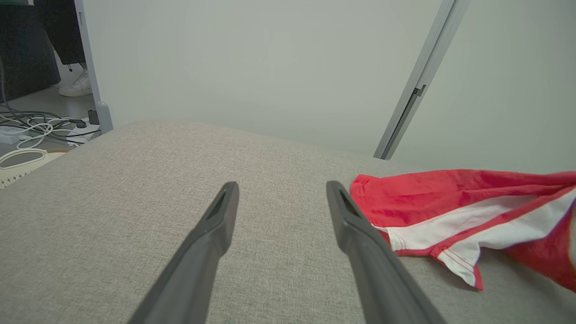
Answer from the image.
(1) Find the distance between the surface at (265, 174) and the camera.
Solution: About 0.319 meters.
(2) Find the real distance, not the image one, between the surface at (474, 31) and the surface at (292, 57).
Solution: About 0.499 meters.
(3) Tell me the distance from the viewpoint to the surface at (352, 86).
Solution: About 0.664 meters.
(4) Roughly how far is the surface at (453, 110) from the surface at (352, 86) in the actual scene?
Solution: About 0.333 meters.
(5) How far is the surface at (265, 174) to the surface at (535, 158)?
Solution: About 0.978 meters.
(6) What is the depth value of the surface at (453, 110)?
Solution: About 0.683 meters.
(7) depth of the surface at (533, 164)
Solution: About 0.737 meters.
